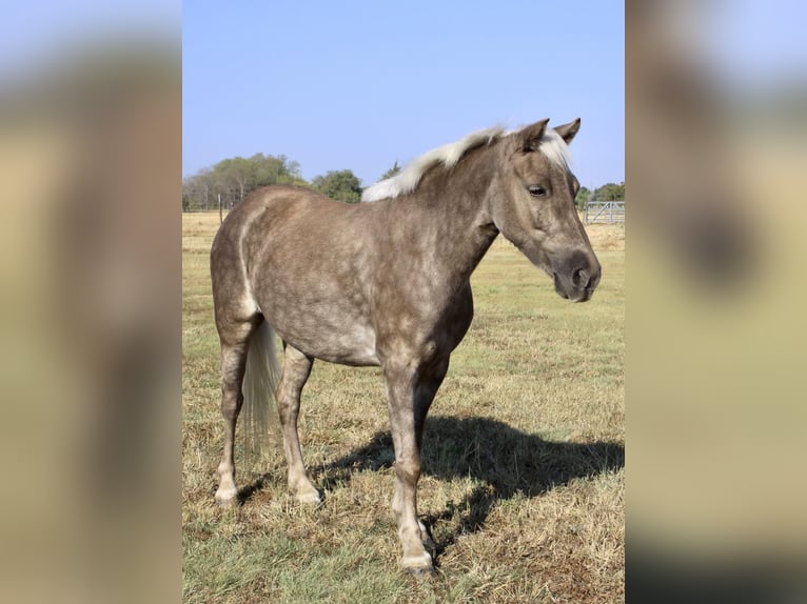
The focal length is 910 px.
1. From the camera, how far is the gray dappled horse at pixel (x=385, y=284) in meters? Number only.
3.06
